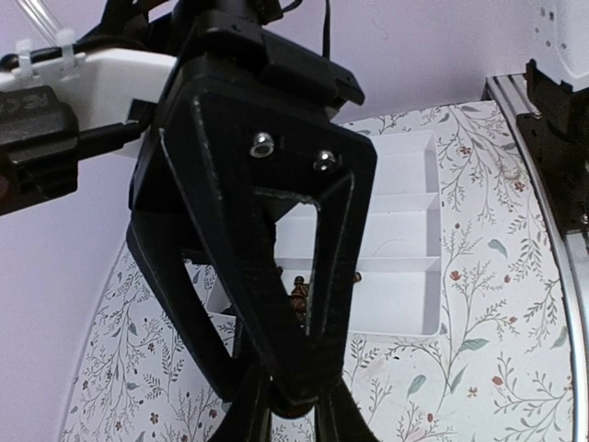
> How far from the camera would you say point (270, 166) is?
8.4 cm
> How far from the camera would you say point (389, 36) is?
42.1 cm
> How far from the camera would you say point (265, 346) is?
6.6 cm
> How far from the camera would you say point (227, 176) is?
6.8 cm
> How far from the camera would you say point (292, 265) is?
36.8 cm
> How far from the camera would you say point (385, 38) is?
42.5 cm
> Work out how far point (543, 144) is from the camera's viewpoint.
29.4 cm
